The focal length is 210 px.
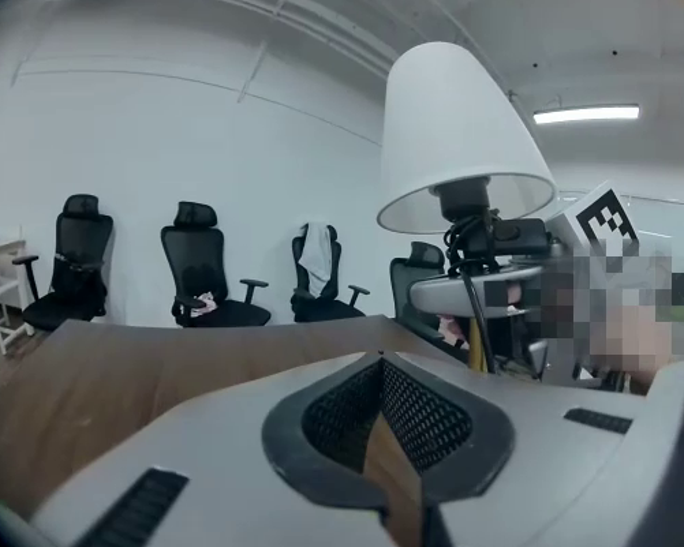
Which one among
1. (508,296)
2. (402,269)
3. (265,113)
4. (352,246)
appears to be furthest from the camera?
(352,246)

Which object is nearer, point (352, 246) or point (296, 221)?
point (296, 221)

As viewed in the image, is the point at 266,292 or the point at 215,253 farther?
the point at 266,292

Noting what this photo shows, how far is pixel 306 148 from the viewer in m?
1.685

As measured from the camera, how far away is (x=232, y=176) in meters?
1.505

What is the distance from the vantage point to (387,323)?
880 mm

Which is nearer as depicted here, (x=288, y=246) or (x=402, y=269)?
(x=402, y=269)

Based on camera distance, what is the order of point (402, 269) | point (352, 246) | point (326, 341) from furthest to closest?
point (352, 246), point (402, 269), point (326, 341)

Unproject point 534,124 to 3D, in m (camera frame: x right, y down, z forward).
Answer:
(2.446, -1.922, 1.555)

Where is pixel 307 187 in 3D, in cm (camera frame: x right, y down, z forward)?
(-32.6, -77.0, 178.7)

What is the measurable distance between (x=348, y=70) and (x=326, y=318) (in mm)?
2494

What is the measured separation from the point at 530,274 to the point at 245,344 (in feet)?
2.220

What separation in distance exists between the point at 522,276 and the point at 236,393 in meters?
0.186

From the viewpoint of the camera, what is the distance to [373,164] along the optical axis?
1.998 m

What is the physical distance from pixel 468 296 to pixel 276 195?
1.823 meters

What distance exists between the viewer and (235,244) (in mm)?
1652

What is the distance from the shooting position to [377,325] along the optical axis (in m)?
0.855

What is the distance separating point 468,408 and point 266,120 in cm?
207.5

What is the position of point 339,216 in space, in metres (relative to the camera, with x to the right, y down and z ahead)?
(-0.035, -0.559, 1.981)

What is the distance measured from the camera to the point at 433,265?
1373mm

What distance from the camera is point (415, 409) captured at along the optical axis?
0.073 m

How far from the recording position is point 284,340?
2.150 ft
